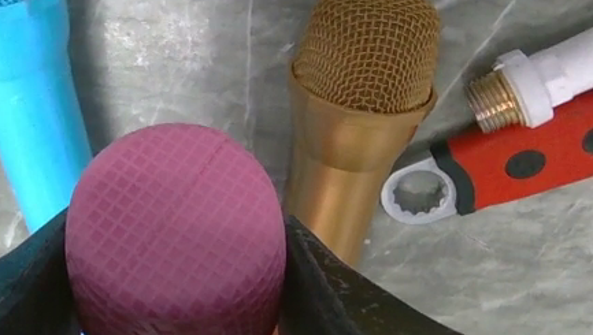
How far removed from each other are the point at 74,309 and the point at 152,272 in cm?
2.5

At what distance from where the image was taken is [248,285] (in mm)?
106

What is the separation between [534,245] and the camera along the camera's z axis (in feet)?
0.90

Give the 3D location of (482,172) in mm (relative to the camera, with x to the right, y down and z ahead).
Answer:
(70, 2, 237)

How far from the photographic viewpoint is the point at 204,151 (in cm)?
11.0

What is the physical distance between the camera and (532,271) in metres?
0.28

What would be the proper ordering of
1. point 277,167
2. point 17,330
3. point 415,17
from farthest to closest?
point 277,167, point 415,17, point 17,330

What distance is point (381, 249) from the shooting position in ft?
0.90

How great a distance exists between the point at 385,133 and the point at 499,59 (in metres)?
0.06

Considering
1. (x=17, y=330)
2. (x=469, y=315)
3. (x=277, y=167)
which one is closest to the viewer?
(x=17, y=330)

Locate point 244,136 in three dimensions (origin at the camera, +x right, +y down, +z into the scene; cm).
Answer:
(-2.2, -1.3, 24.3)

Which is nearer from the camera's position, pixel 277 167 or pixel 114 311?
pixel 114 311

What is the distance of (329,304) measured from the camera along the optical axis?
90 mm

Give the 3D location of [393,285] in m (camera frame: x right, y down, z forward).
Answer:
(0.044, 0.055, 0.287)

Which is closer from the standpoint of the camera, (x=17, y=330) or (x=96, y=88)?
(x=17, y=330)

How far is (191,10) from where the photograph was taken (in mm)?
214

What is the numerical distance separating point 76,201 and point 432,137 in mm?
167

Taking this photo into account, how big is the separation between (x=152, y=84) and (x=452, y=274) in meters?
0.16

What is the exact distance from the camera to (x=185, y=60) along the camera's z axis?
0.22 m

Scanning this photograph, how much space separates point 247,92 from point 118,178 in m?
0.13

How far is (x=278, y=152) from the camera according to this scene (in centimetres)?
24.7

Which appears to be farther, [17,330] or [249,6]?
[249,6]
